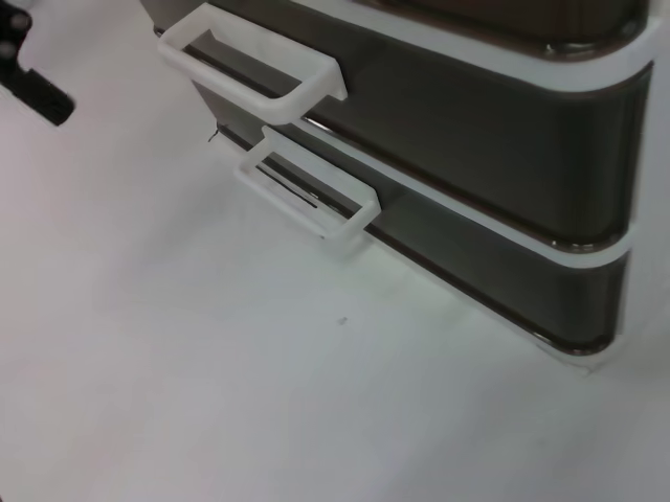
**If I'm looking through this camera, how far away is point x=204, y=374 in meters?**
Its depth is about 0.387 metres.

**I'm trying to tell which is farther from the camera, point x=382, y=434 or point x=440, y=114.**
Point x=382, y=434 sits farther back.

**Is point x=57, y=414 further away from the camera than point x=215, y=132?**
no

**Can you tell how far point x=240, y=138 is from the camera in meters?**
That's 0.465 metres.

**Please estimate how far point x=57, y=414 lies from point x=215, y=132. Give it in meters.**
Straight line: 0.229 metres.

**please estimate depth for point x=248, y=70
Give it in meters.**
About 0.343 metres.

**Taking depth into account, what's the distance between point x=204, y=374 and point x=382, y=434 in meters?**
Around 0.113 metres, point to point.

